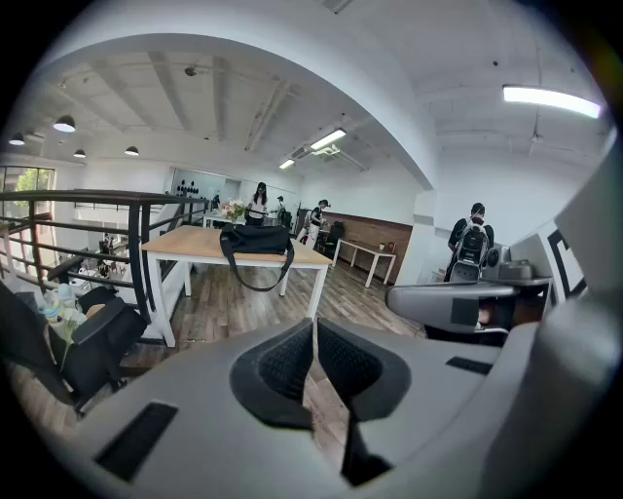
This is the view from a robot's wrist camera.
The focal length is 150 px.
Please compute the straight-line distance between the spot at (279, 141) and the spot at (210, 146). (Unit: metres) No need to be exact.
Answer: About 2.9 metres.
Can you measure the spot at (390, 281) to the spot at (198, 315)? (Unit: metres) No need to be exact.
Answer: About 3.4 metres.
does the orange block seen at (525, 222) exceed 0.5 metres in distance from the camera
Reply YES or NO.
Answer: Not in the image.
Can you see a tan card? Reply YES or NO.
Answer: NO.
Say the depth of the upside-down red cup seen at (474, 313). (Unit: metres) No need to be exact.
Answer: Not visible.
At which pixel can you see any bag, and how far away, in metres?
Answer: (257, 240), 0.9 metres
